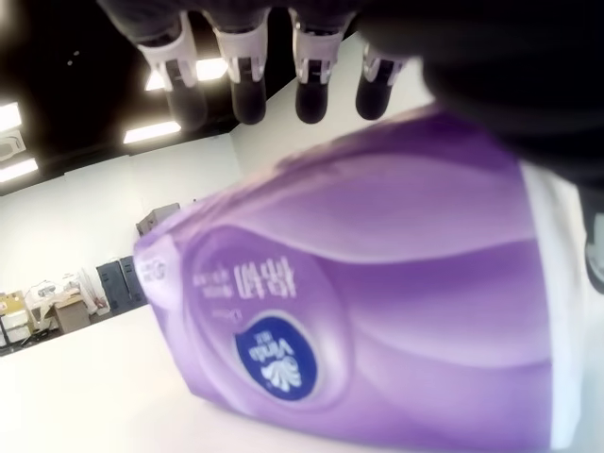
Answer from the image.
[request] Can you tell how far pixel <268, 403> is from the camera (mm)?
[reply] 89 mm
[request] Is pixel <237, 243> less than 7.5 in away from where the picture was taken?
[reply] yes
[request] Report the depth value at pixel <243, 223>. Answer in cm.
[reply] 7.5 cm
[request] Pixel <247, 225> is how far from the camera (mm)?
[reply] 74 mm
